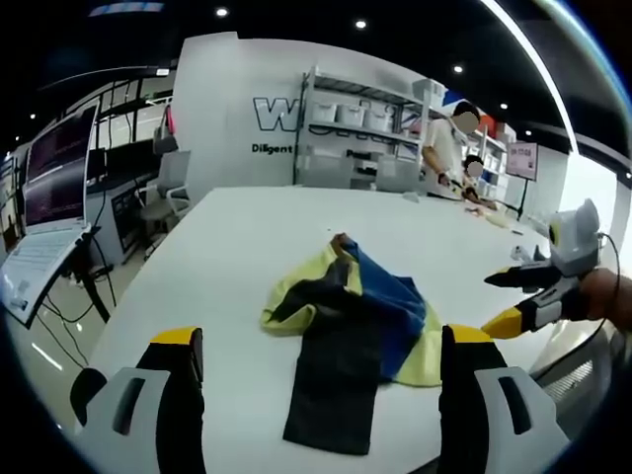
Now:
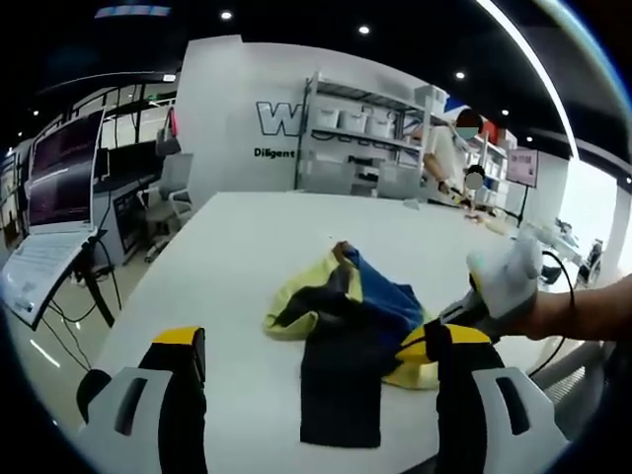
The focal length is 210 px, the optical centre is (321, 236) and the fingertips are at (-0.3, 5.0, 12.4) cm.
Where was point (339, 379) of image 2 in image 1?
[336, 376]
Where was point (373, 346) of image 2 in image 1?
[373, 340]
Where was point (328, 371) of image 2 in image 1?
[324, 368]
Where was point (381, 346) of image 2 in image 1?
[382, 340]
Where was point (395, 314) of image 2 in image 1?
[396, 307]
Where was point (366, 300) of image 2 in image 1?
[366, 293]
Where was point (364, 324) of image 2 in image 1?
[364, 317]
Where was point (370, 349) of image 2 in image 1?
[370, 343]
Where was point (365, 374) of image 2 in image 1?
[364, 370]
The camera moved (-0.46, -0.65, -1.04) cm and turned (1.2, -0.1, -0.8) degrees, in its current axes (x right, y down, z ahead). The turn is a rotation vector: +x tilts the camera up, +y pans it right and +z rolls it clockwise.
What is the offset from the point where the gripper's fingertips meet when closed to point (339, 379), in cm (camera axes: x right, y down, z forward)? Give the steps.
Match in image 1: (336, 376)
Lens distortion: too large to triangulate
Depth by eye: about 21.0 cm
Right of the camera: about 2.2 cm
Down from the camera: about 17.3 cm
From the fingertips = (right, down, depth) - fingertips = (2.2, 17.3, 21.0) - (-0.3, 5.0, 12.4) = (2.5, 12.3, 8.6) cm
Between the fingers? no
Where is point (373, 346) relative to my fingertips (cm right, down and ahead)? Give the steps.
Match in image 1: (373, 340)
Lens distortion: too large to triangulate
Depth by eye: about 25.7 cm
Right of the camera: about 7.2 cm
Down from the camera: about 15.3 cm
From the fingertips = (right, down, depth) - fingertips = (7.2, 15.3, 25.7) - (-0.3, 5.0, 12.4) = (7.5, 10.3, 13.3) cm
Between the fingers? no
